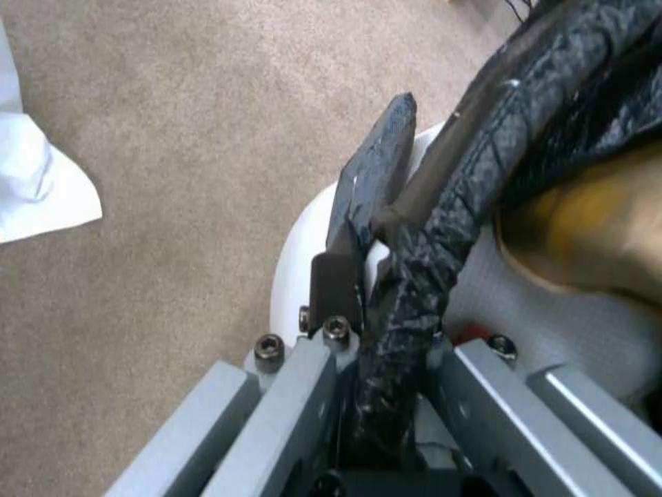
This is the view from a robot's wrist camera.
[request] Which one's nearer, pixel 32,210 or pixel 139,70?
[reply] Pixel 32,210
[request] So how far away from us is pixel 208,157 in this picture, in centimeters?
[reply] 50 cm
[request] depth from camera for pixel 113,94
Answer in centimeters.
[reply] 47 cm
